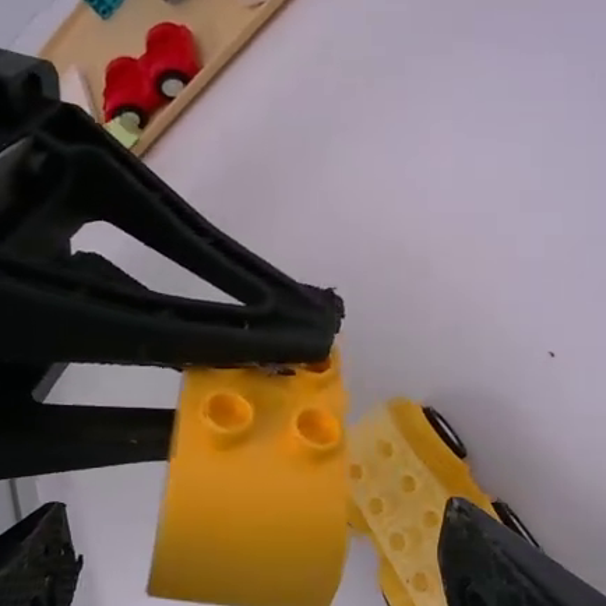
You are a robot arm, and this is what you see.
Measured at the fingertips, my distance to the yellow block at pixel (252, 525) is 6 millimeters.
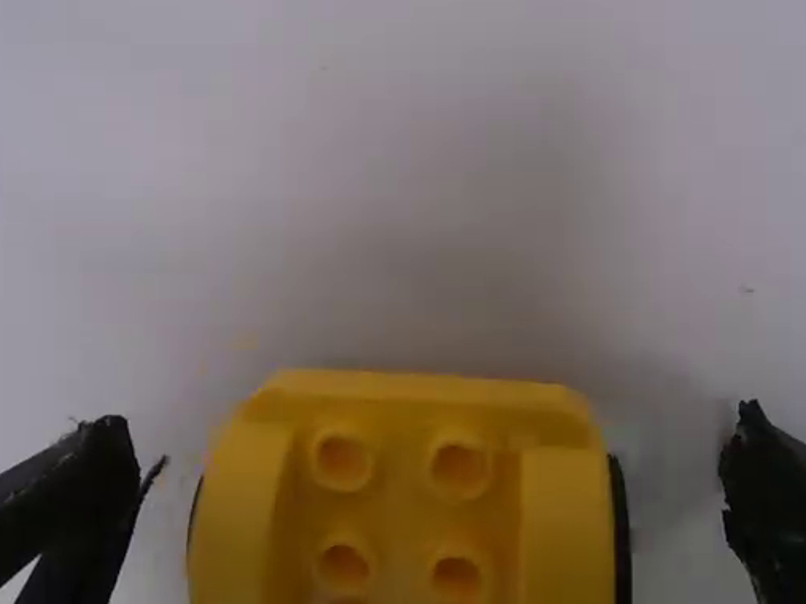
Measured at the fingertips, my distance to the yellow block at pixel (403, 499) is 10 millimeters.
